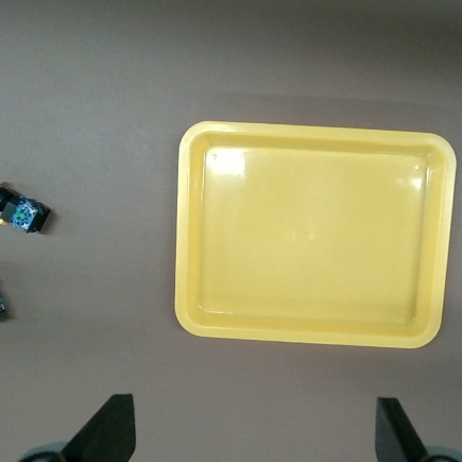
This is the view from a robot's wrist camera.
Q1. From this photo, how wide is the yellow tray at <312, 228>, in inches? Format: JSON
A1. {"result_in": 13.2}

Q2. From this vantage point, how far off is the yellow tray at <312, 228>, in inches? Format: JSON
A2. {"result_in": 20.8}

